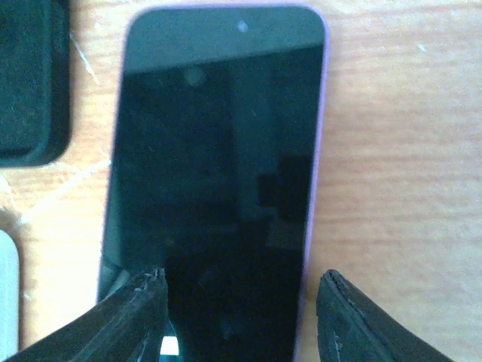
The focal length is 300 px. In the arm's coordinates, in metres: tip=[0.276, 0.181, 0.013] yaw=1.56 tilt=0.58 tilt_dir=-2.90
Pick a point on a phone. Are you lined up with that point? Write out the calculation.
Phone: pixel (218, 151)
Going straight down, the gripper lands at: (245, 280)
Error right in the picture ≈ -0.007 m
Error up in the picture ≈ 0.042 m
Picture right, in the arm's axes = (cos(yaw), sin(yaw)) = (cos(1.56), sin(1.56)) = (0.011, 1.000)
Picture up, in the arm's axes = (-sin(yaw), cos(yaw)) = (-1.000, 0.011)
Move = error right * picture right + error up * picture up = -0.007 * (0.011, 1.000) + 0.042 * (-1.000, 0.011) = (-0.042, -0.007) m
Goal = tip + move = (0.276, 0.181) + (-0.042, -0.007) = (0.234, 0.174) m
Length of the move = sqrt((-0.042)^2 + (-0.007)^2) = 0.043 m
Lined up (within 0.02 m)? 0.043 >= 0.02, so no
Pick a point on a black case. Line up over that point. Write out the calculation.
Black case: pixel (30, 83)
Going straight down, the gripper lands at: (245, 280)
Error right in the picture ≈ -0.085 m
Error up in the picture ≈ 0.072 m
Picture right, in the arm's axes = (cos(yaw), sin(yaw)) = (cos(1.56), sin(1.56)) = (0.011, 1.000)
Picture up, in the arm's axes = (-sin(yaw), cos(yaw)) = (-1.000, 0.011)
Move = error right * picture right + error up * picture up = -0.085 * (0.011, 1.000) + 0.072 * (-1.000, 0.011) = (-0.073, -0.084) m
Goal = tip + move = (0.276, 0.181) + (-0.073, -0.084) = (0.203, 0.097) m
Length of the move = sqrt((-0.073)^2 + (-0.084)^2) = 0.111 m
Lined up before moving (within 0.02 m)? 0.111 >= 0.02, so no
